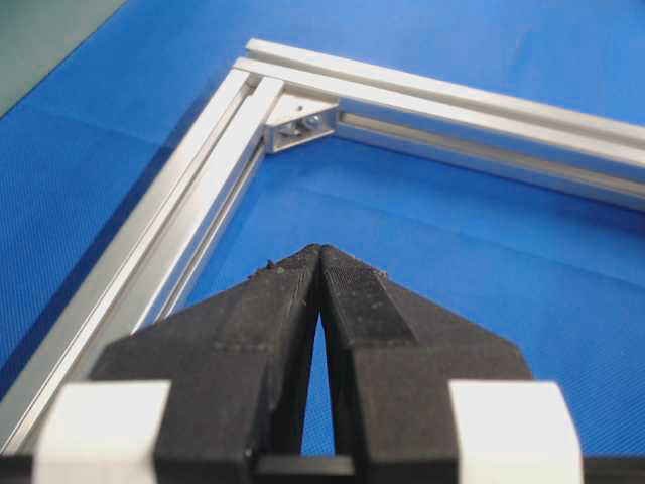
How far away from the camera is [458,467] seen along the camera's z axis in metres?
0.06

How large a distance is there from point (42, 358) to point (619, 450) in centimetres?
21.7

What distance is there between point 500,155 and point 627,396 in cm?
13.0

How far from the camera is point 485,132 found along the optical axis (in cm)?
31.6

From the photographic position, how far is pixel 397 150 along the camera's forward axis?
0.34 m

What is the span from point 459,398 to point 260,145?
27.0 centimetres

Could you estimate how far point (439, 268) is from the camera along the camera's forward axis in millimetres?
293

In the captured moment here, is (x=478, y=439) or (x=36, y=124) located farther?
(x=36, y=124)

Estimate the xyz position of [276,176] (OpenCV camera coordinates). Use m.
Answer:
(-0.017, -0.031, 0.326)

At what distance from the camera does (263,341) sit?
0.08 metres

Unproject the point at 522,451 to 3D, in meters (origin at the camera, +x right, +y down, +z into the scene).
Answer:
(0.021, 0.021, 0.064)

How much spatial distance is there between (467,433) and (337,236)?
0.24m

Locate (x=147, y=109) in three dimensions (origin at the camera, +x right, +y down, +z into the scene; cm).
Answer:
(-9.1, -7.1, 35.6)

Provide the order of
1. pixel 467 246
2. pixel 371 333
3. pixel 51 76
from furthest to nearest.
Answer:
pixel 51 76 → pixel 467 246 → pixel 371 333

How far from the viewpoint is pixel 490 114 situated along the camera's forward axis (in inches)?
12.85

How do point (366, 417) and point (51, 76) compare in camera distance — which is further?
point (51, 76)

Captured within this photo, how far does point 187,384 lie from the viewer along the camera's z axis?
0.236 feet

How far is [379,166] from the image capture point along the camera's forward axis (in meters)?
0.33

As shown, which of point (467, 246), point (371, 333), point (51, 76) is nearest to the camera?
point (371, 333)

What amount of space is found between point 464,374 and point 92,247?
25.0cm

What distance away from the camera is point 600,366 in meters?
0.26

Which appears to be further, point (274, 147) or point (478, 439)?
point (274, 147)
